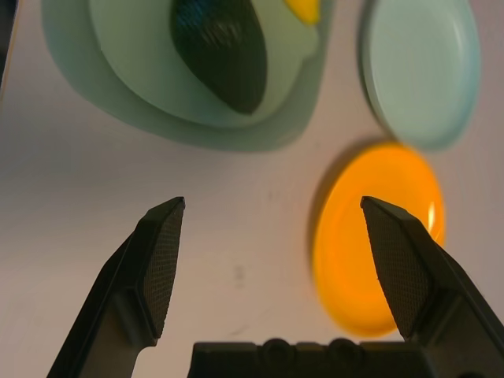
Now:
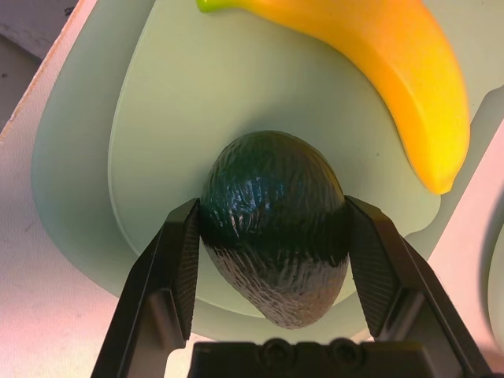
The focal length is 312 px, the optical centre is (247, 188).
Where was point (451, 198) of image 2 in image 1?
[329, 34]
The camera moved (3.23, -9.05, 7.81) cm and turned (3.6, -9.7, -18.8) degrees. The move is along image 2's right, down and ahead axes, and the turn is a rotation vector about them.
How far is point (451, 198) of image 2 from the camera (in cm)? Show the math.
Match in image 1: (329, 34)
Lens distortion: small
Without the rotation = (329, 34) rotated by (-3.6, 9.7, 18.8) degrees = (430, 92)
Parallax in y = 92 - 198 = -106 px
Pixels from centre = 92 - 188 = -96 px
Depth = (focal length · move down - pixels from centre · move ahead) / parallax = (312 · (-9.05) - (-96) · 7.81) / (-106) = (-2823.6 - (-749.76)) / (-106) = -2073.84 / (-106) = 19.6 cm
